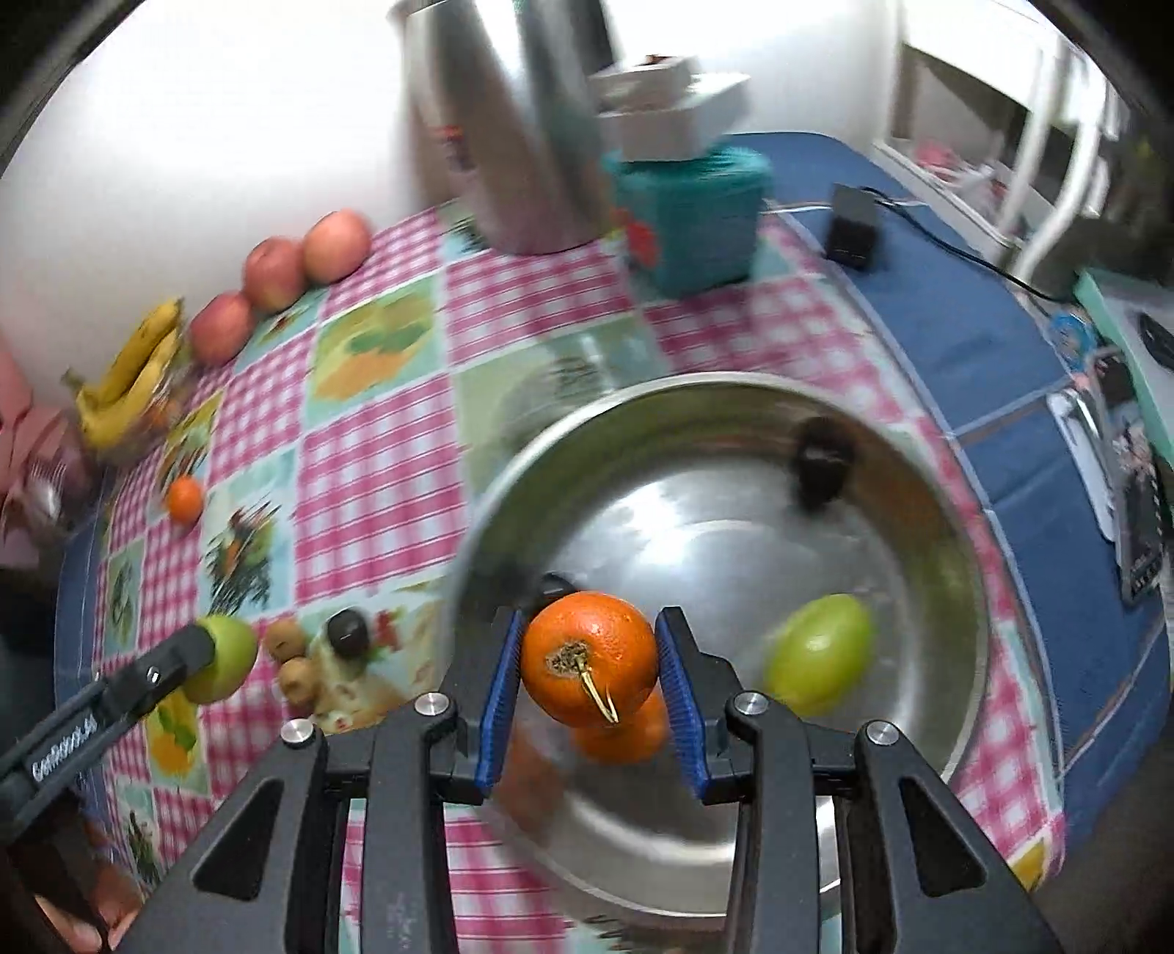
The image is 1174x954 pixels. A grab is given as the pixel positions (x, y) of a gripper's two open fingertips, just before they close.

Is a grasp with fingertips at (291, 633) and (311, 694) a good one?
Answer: No

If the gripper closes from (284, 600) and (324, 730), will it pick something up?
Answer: Yes

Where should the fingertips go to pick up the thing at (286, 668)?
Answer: [[292, 714], [308, 608]]

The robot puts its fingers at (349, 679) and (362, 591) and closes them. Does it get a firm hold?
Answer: Yes

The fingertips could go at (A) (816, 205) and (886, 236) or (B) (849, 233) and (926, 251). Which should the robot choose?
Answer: A

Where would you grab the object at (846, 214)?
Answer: [[811, 222], [885, 249]]

